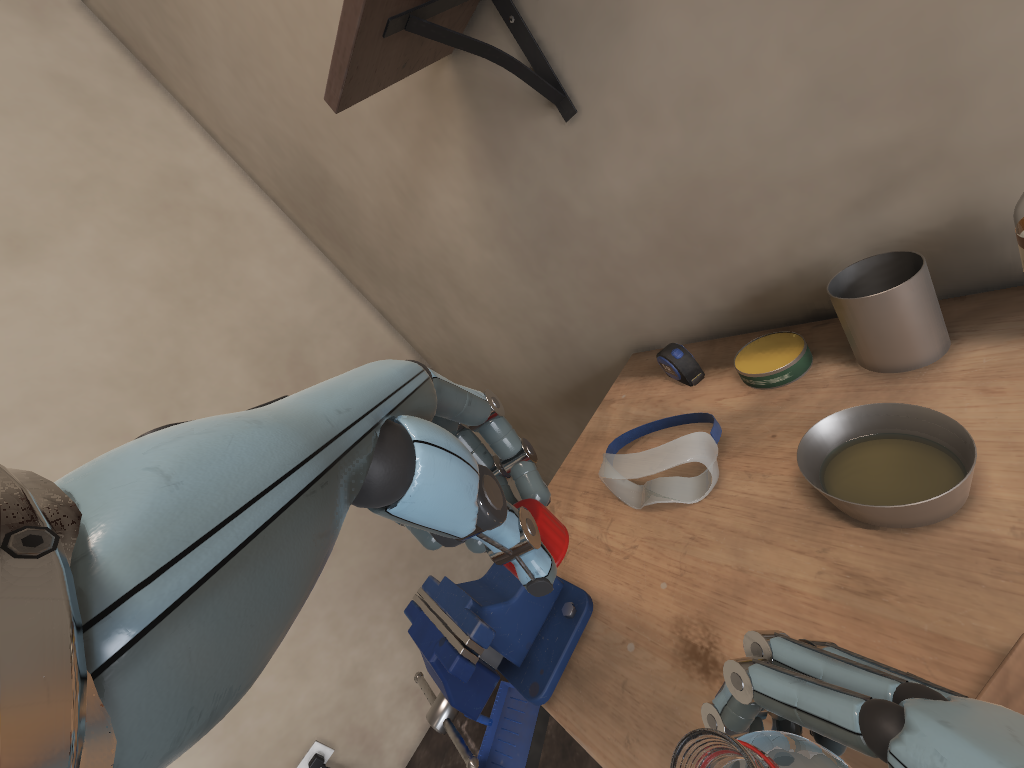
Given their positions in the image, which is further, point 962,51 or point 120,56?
point 120,56

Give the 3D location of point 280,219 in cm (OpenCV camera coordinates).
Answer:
(-83.0, -59.0, 138.8)

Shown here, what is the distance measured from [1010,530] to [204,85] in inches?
69.23

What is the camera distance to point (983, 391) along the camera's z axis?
371mm

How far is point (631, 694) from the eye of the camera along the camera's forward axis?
37.5cm

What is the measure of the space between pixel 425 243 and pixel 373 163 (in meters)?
0.209

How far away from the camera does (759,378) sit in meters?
0.536

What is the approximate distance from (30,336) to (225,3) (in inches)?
39.05

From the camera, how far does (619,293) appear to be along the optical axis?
30.06 inches

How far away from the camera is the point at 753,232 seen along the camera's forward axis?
543 millimetres

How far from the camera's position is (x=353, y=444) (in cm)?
8.8

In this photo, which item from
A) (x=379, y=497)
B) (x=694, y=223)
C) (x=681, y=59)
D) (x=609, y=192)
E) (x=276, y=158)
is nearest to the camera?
(x=379, y=497)

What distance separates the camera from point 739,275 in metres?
0.599

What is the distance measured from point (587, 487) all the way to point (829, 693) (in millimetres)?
482

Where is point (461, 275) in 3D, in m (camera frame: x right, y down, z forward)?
(-0.135, -0.290, 1.034)

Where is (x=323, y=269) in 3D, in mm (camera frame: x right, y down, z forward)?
(-708, -430, 1454)

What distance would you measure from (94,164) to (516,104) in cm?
135.5

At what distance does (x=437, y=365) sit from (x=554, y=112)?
1140 mm

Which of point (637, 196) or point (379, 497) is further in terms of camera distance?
point (637, 196)

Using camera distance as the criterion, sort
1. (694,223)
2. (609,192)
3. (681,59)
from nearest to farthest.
1. (681,59)
2. (694,223)
3. (609,192)

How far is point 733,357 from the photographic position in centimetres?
63.6

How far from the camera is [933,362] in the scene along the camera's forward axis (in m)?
0.422
